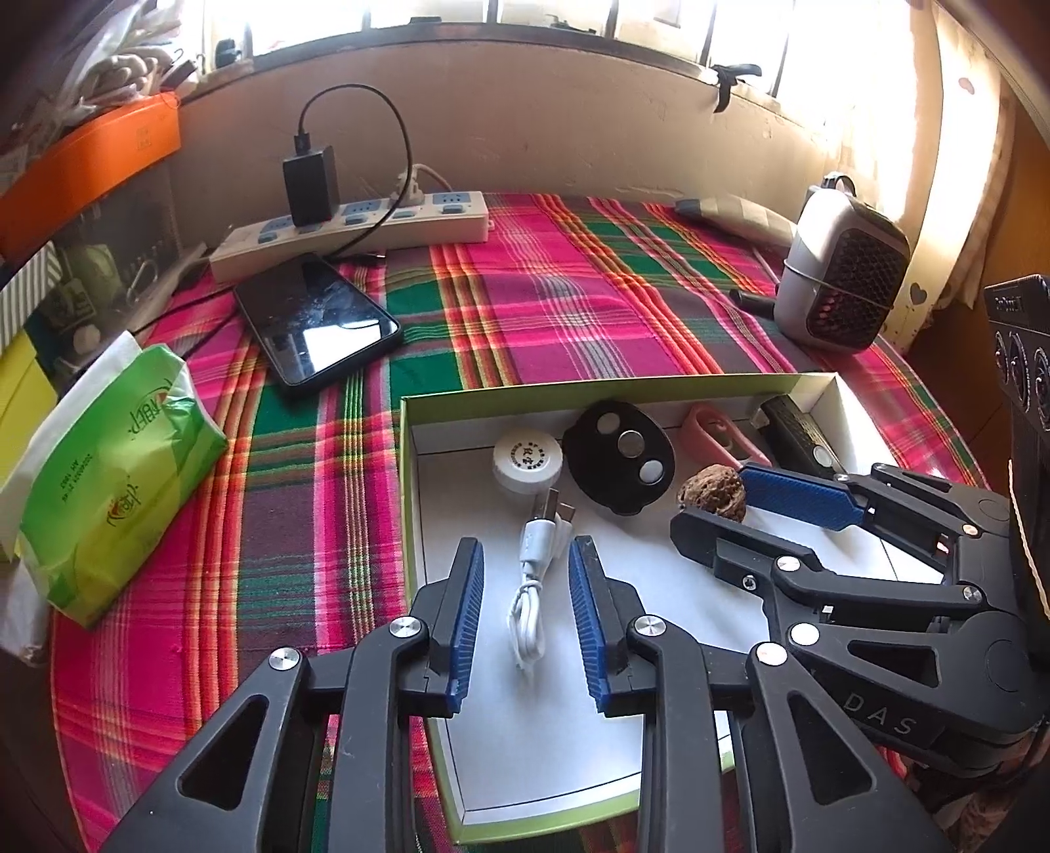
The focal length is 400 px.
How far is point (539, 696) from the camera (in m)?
0.12
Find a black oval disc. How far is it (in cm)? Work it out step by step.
Position in the image: (621, 457)
Edges: (579, 417), (659, 497)
Size in the image = sqrt((659 - 579)**2 + (497 - 417)**2) = 113 px
Actual size ~ 4.7 cm
Distance from the camera = focal length * actual size / size in the image = 400 * 4.7 / 113 = 16.6 cm
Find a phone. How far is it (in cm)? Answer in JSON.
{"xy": [315, 325], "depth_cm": 21.1}
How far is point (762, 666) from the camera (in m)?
0.06
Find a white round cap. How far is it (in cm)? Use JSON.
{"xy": [527, 461], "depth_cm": 15.2}
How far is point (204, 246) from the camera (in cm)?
33.0
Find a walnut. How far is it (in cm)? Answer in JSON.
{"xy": [713, 494], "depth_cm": 14.5}
